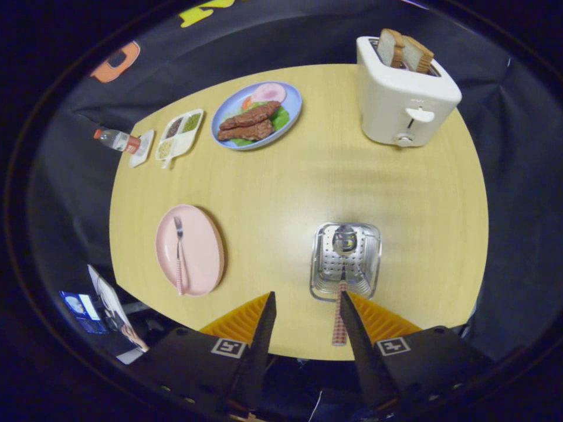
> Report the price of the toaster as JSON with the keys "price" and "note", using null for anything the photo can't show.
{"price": null, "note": "The photo doesn't show what the toaster cost."}
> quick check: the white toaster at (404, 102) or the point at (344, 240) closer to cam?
the white toaster
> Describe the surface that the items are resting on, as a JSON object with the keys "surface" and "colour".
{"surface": "tabletop", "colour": "light yellowish tan"}
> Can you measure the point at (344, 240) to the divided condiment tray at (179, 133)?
Roughly 49.1 centimetres in a straight line.
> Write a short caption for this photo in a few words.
Gripper above a table set with food
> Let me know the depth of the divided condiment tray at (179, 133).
Estimated at 41.0 centimetres.
